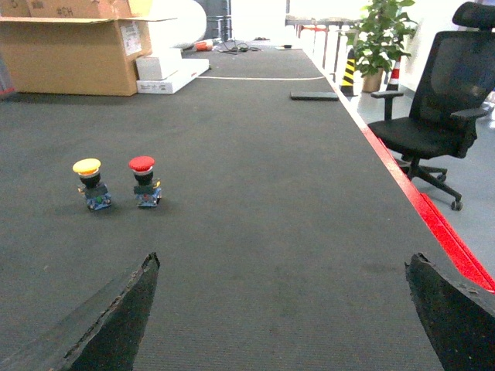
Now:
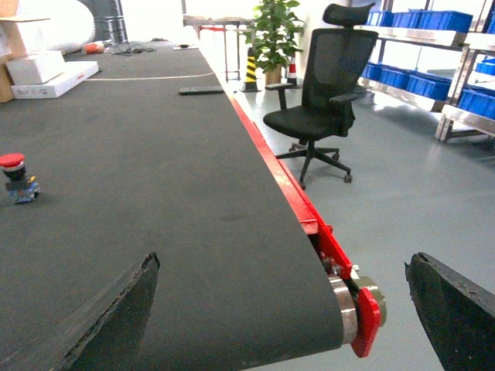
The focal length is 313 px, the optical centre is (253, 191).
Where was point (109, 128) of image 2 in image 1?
[223, 131]
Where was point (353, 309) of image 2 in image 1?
out of view
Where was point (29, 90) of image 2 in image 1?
[151, 85]
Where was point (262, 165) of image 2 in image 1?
[402, 198]
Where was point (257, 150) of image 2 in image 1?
[393, 177]
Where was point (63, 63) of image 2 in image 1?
[180, 60]
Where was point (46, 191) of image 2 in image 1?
[167, 197]
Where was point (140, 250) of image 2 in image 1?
[271, 293]
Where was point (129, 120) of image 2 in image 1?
[242, 124]
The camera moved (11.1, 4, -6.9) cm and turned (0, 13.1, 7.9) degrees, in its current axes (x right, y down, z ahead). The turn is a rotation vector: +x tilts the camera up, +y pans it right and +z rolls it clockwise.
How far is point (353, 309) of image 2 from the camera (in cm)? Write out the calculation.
In image 1: out of view, so can't triangulate
Depth ≈ 37.5 cm
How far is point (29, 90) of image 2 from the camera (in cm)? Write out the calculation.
In image 1: (151, 85)
Lens distortion: small
Without the rotation = (151, 85) rotated by (0, -13.1, -7.9) degrees = (48, 95)
Shift in x = 48 − 29 = 19 px
Pixels from centre = 48 − 253 = -205 px
Depth = (focal length × move right − pixels from centre × move ahead) / shift = (313 × 11.1 − (-205) × (-6.9)) / 19 = (3474.3 − 1414.5) / 19 = 2059.8 / 19 = 108.4 cm
